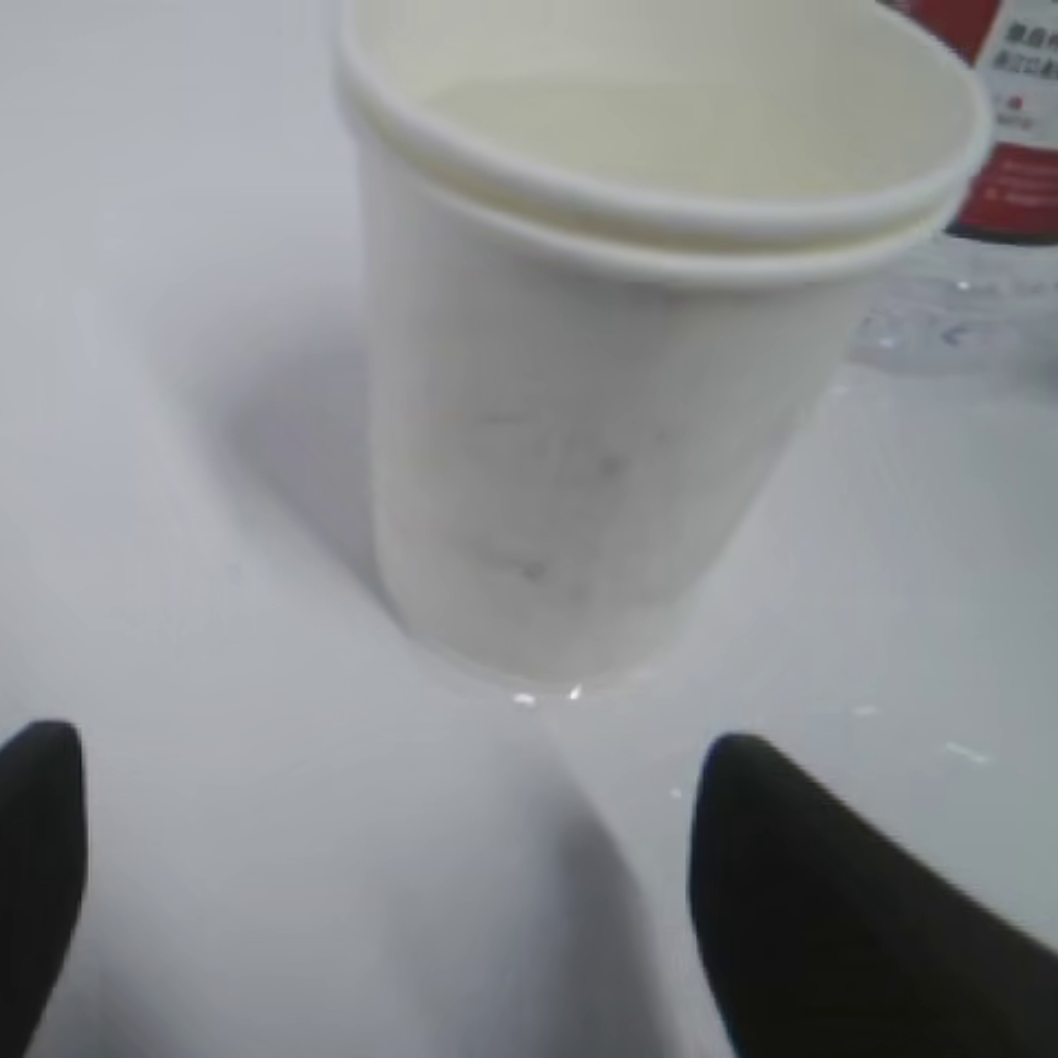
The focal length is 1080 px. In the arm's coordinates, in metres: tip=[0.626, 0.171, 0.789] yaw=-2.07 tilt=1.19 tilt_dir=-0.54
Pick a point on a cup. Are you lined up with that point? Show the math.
Cup: at (644, 355)
Where the gripper would land, going straight down: (384, 866)
Gap right in the image ≈ 0.022 m
Gap up in the image ≈ 0.029 m
Image right, in the arm's axes = (cos(yaw), sin(yaw)) = (cos(-2.07), sin(-2.07)) = (-0.479, -0.878)
Image up, in the arm's axes = (-sin(yaw), cos(yaw)) = (0.878, -0.479)
Move = gap right * image right + gap up * image up = 0.022 * (-0.479, -0.878) + 0.029 * (0.878, -0.479) = (0.015, -0.033) m
Goal = tip + move = (0.626, 0.171) + (0.015, -0.033) = (0.641, 0.138) m
Distance to move = sqrt(0.015^2 + (-0.033)^2) = 0.036 m
Lined up (within 0.02 m)? 0.036 >= 0.02, so no
